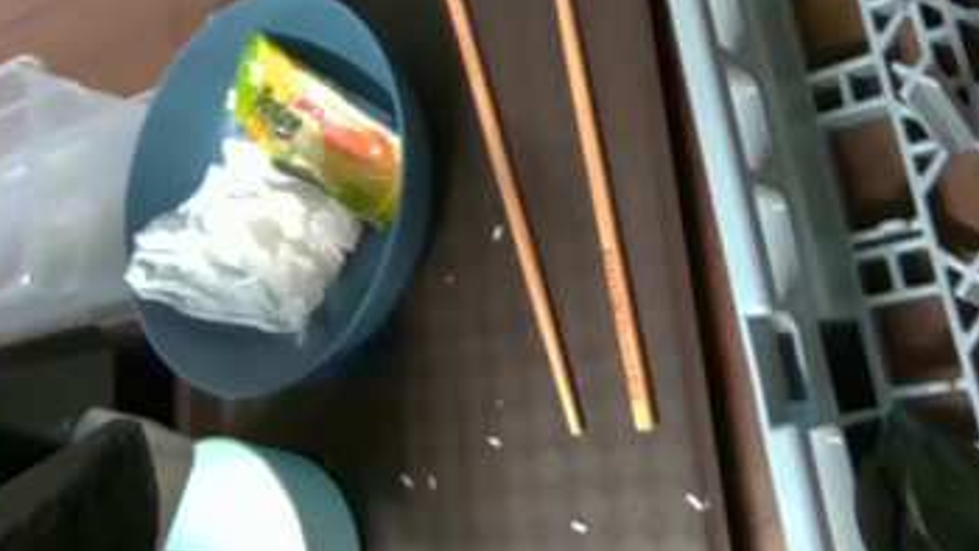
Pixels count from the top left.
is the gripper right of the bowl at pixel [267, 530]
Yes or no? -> yes
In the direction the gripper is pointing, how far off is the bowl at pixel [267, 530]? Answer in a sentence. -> The approach-axis offset between the TCP and the bowl at pixel [267, 530] is 23.9 cm.
